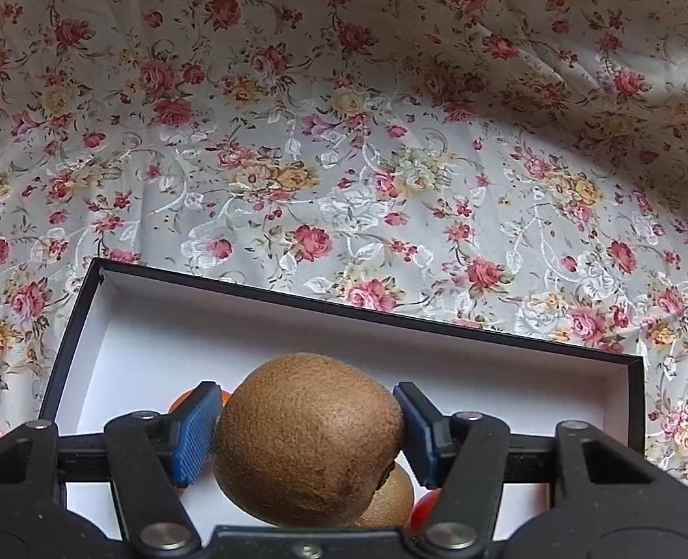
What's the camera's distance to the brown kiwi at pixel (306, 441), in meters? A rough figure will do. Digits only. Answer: 0.11
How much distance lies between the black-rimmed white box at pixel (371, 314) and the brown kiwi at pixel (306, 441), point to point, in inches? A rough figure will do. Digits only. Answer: 5
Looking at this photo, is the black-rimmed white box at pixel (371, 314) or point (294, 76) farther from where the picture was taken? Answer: point (294, 76)
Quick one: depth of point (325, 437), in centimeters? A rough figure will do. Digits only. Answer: 11
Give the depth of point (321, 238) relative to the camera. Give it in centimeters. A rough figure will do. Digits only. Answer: 30
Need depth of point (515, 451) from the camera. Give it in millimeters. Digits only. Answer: 94
